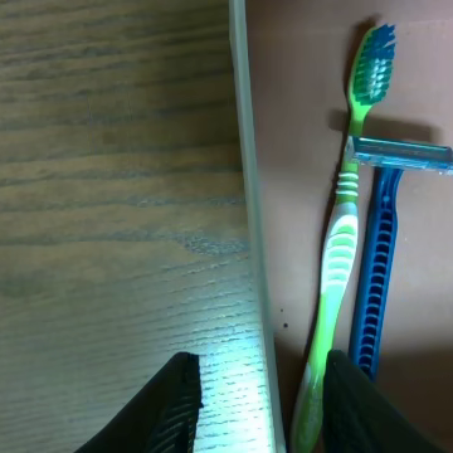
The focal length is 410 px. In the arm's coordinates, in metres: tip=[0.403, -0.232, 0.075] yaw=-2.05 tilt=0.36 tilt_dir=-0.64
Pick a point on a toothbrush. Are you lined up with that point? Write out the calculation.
Toothbrush: pixel (369, 81)
Going straight down, the gripper lands at: (236, 285)
Offset right in the picture ≈ 0.051 m
Offset up in the picture ≈ 0.085 m
Picture right, in the arm's axes = (cos(yaw), sin(yaw)) = (cos(-2.05), sin(-2.05)) = (-0.461, -0.887)
Picture up, in the arm's axes = (-sin(yaw), cos(yaw)) = (0.887, -0.461)
Move = offset right · picture right + offset up · picture up = 0.051 · (-0.461, -0.887) + 0.085 · (0.887, -0.461) = (0.052, -0.084) m
Goal = tip + move = (0.403, -0.232) + (0.052, -0.084) = (0.455, -0.316) m
Length of the move = √(0.052² + (-0.084)²) = 0.099 m
Lined up (within 0.02 m)? 0.099 ≥ 0.02, so no
